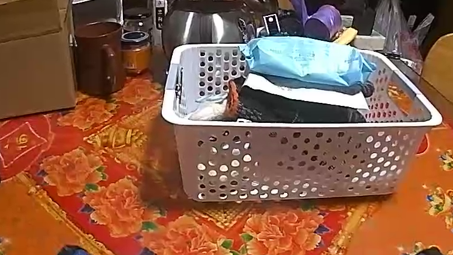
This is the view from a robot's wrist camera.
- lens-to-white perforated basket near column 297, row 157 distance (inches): 15
